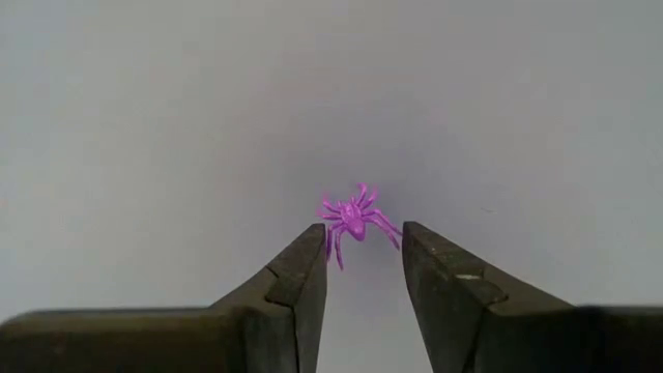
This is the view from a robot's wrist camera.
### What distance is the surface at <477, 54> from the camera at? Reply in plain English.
4.8 inches from the camera.

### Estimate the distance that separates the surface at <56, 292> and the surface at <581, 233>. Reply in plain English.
That's roughly 8.4 inches.

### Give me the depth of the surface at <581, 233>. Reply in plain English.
Estimated at 4.8 inches.

